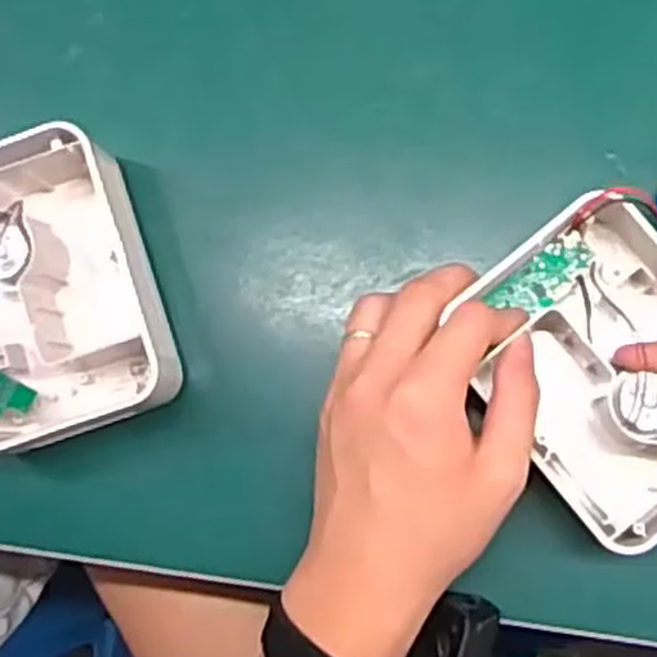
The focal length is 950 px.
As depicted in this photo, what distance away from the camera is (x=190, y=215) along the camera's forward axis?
457mm

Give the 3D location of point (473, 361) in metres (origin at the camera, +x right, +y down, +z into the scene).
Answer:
(0.057, 0.013, 0.368)

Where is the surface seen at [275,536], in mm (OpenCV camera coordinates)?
(-23, 92, 417)

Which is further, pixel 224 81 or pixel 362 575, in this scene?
pixel 224 81

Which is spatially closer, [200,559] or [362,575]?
[362,575]

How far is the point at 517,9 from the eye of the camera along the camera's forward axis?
0.445 meters

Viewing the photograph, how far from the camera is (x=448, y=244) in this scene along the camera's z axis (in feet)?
1.424

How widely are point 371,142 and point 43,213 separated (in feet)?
0.510

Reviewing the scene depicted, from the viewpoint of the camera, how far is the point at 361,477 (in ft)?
1.200

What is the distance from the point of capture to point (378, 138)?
0.447 metres

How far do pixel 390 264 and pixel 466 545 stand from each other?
14.0 cm

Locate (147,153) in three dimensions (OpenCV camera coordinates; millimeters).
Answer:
(-85, -83, 463)

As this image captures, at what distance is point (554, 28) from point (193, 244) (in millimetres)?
196

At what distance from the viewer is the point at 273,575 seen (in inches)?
16.33

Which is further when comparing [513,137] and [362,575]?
[513,137]

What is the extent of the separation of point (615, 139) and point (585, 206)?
0.060m

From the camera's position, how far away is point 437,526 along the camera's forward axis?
35.3 centimetres

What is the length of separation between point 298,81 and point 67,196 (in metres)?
0.121

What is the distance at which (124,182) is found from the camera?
18.04 inches

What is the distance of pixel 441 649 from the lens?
14.99 inches
